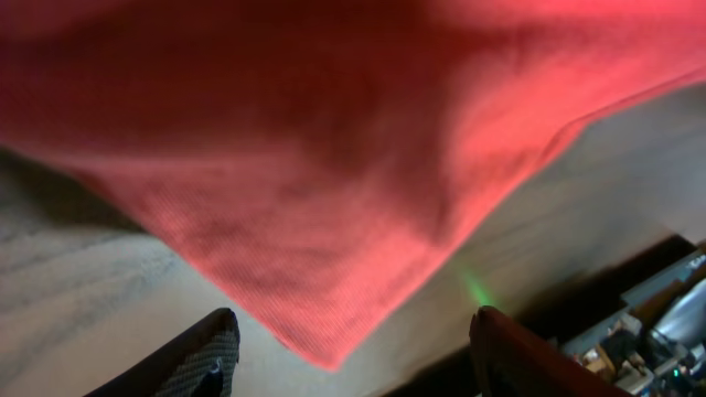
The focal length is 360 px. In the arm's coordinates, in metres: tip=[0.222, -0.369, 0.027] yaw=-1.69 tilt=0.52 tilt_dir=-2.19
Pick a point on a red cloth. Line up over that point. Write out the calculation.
Red cloth: at (331, 165)
Going straight down, the gripper lands at: (304, 236)
Error right in the image ≈ 0.011 m
Error up in the image ≈ 0.025 m
Image right, in the arm's axes = (cos(yaw), sin(yaw)) = (cos(-1.69), sin(-1.69)) = (-0.119, -0.993)
Image up, in the arm's axes = (-sin(yaw), cos(yaw)) = (0.993, -0.119)
Move = error right × image right + error up × image up = 0.011 × (-0.119, -0.993) + 0.025 × (0.993, -0.119) = (0.024, -0.014) m
New position = tip + move = (0.222, -0.369) + (0.024, -0.014) = (0.246, -0.383) m
Distance to move = √(0.024² + (-0.014)²) = 0.028 m
Lined up before moving (within 0.02 m)? 0.028 ≥ 0.02, so no
